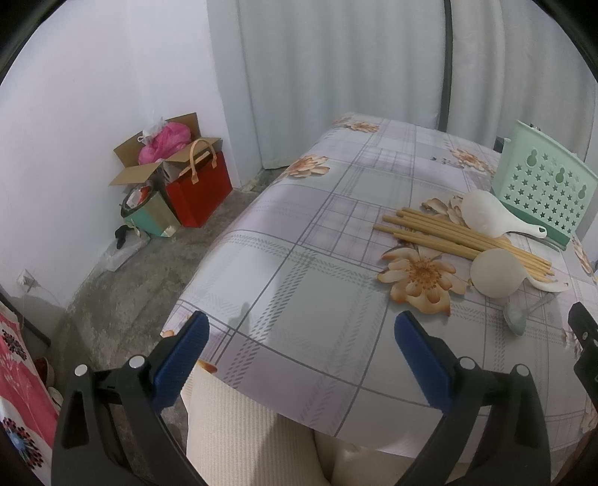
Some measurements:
Query: What's the depth of point [144, 274] in this frame? Tell me briefly.
Result: About 36.1 inches.
Query: Could you estimate how far point [305, 160] is from the camera? Tell me briefly.
Result: The depth is 14.3 inches.
Query: Could you figure out which of point [415, 186] and point [406, 380] is farther away? Tell me briefly.
Result: Point [415, 186] is farther.
Query: Along the viewing direction, how far away is point [393, 414]? Tell me briefly.
Result: Close to 4.5 inches.
Query: In three-dimensional space, how far apart are point [415, 186] and point [144, 274]? Tell me briefly.
Result: Roughly 44.1 inches.
Query: Which has the larger depth value, point [454, 340] or point [352, 249]? Tell me briefly.
Result: point [352, 249]
Query: how far between point [454, 340] and point [352, 249]
Tell me briefly.
Result: I'd say 5.0 inches.
Query: Can you measure point [393, 414] to point [305, 160]? Tell me briefly.
Result: Straight line: 14.3 inches.
